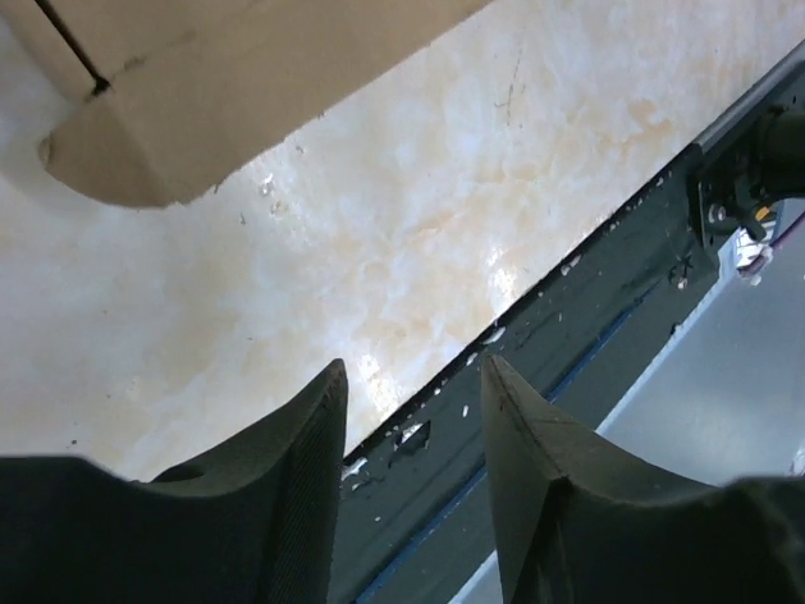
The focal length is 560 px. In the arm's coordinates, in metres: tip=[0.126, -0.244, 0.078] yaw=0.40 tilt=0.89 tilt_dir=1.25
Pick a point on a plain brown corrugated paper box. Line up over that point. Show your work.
Plain brown corrugated paper box: pixel (202, 69)
Where the gripper would land: (297, 313)
Gap right in the picture ~ -0.040 m
Gap up in the picture ~ 0.075 m
Picture right, in the arm's axes = (cos(yaw), sin(yaw)) = (cos(0.40), sin(0.40)) = (0.921, 0.389)
Picture up, in the arm's axes = (-sin(yaw), cos(yaw)) = (-0.389, 0.921)
Move = gap right * picture right + gap up * picture up = -0.040 * (0.921, 0.389) + 0.075 * (-0.389, 0.921) = (-0.066, 0.054) m
Goal = tip + move = (0.126, -0.244) + (-0.066, 0.054) = (0.060, -0.190) m
Length of the move = sqrt((-0.066)**2 + 0.054**2) = 0.085 m
Already lined up (within 0.02 m)? 0.085 >= 0.02, so no
